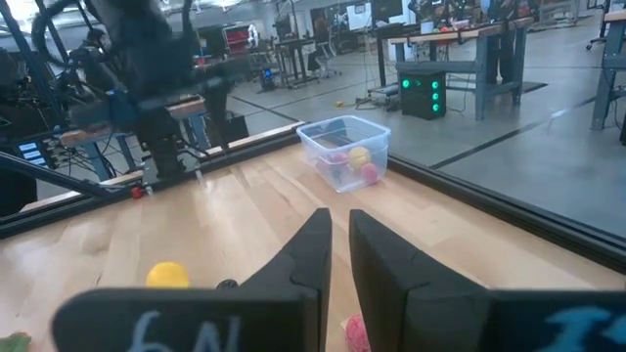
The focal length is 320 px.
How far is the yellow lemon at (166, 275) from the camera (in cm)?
36.1
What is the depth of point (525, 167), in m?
2.127
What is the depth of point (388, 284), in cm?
7.0
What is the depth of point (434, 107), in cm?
330.5
